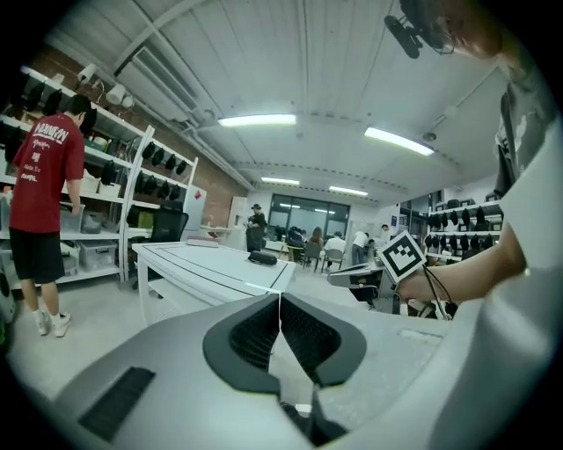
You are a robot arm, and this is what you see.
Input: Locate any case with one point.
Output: [263, 257]
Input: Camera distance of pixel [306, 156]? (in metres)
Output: 3.13
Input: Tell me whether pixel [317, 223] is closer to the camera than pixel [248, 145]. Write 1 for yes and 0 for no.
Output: 0
